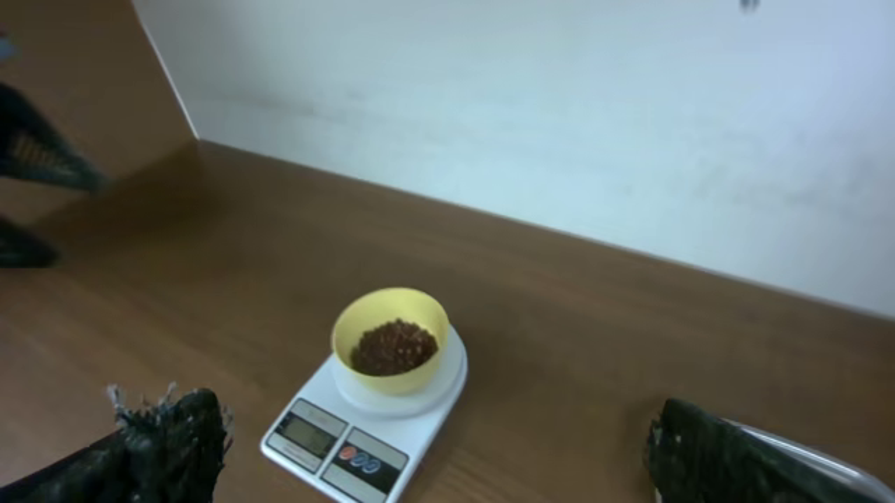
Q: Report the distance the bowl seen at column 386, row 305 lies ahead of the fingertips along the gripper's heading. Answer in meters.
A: 0.374 meters
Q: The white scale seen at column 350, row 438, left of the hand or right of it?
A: left
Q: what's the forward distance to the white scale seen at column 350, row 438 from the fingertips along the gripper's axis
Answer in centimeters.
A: 25.7 centimeters
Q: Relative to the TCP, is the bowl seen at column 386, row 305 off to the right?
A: nope
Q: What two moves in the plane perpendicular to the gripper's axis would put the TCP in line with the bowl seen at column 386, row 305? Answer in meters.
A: left: 0.068 meters; down: 0.201 meters
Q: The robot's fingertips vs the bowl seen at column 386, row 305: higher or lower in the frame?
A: lower
